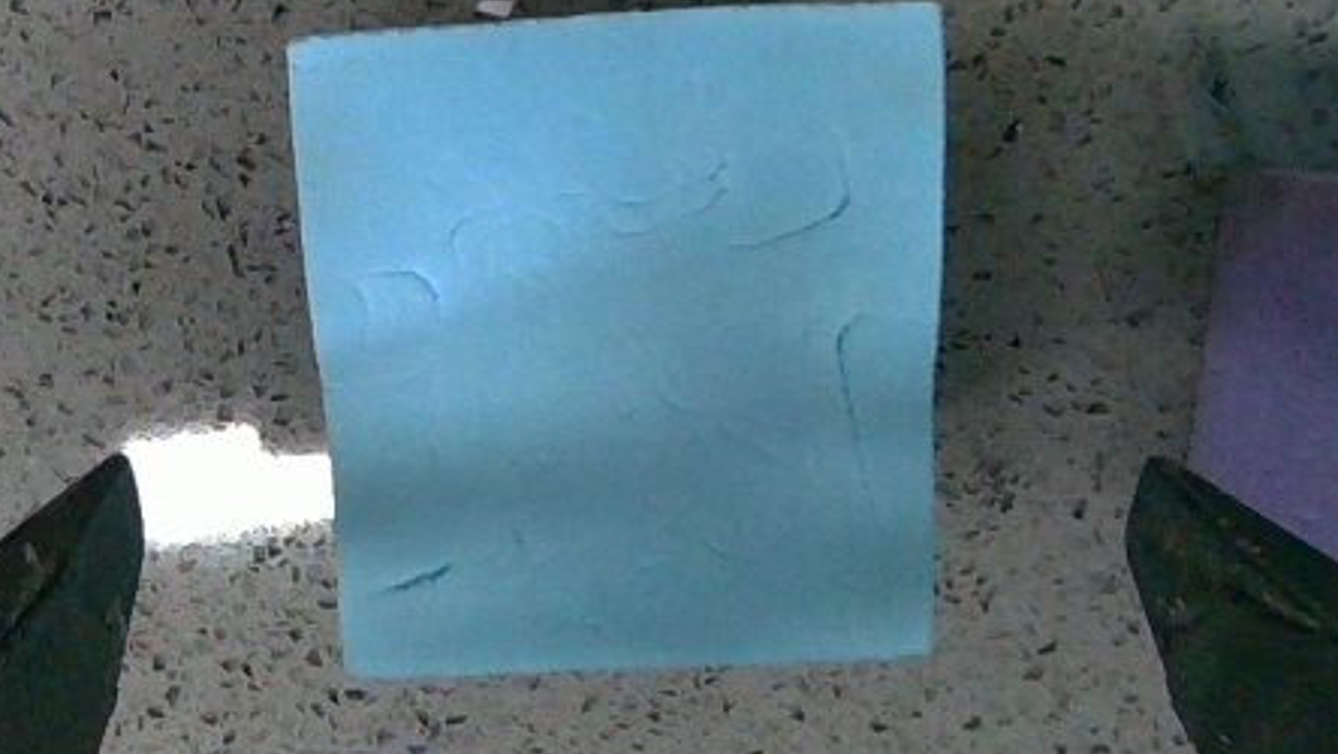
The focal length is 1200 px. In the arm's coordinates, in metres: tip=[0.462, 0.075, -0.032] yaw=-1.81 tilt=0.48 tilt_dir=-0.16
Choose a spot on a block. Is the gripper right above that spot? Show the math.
Block: pixel (622, 251)
Going straight down, the gripper lands at: (604, 467)
Error right in the image ~ 0.001 m
Error up in the image ~ 0.020 m
Image right, in the arm's axes = (cos(yaw), sin(yaw)) = (cos(-1.81), sin(-1.81)) = (-0.237, -0.972)
Image up, in the arm's axes = (-sin(yaw), cos(yaw)) = (0.972, -0.237)
Move = error right * image right + error up * image up = 0.001 * (-0.237, -0.972) + 0.020 * (0.972, -0.237) = (0.019, -0.006) m
New position = tip + move = (0.462, 0.075) + (0.019, -0.006) = (0.481, 0.069) m
Length of the move = sqrt(0.019**2 + (-0.006)**2) = 0.01992 m
Lined up (within 0.02 m)? 0.01992 < 0.02, so yes
